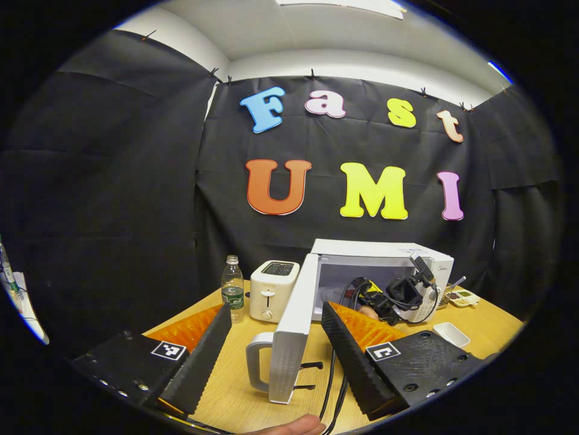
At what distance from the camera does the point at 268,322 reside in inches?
17.60

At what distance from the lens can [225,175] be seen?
845 millimetres

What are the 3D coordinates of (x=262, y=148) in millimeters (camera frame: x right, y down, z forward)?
(-128, -383, 880)

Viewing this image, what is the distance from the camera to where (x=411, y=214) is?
79.3 centimetres

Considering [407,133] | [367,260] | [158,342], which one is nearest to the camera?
[158,342]

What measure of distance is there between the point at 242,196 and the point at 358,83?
103.1cm

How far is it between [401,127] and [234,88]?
1.002 meters

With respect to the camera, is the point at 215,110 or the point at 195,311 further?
the point at 215,110

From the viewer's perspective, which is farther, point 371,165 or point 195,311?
point 371,165

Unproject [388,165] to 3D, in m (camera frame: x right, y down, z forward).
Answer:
(0.488, -0.291, 0.828)

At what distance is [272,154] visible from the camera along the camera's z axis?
876 mm

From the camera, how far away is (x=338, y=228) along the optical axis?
0.833 m

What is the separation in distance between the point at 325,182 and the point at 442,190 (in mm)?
638

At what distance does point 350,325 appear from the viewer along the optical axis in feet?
0.330

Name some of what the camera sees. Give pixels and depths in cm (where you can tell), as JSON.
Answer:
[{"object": "white microwave", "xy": [381, 254], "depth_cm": 43.2}, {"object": "white toaster", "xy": [273, 290], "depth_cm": 43.7}, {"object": "water bottle", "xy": [232, 289]}, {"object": "small white dish", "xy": [450, 333]}]

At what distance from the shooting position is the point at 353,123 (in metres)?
0.850

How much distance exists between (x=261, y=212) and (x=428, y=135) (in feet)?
3.429

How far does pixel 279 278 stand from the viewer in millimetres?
450
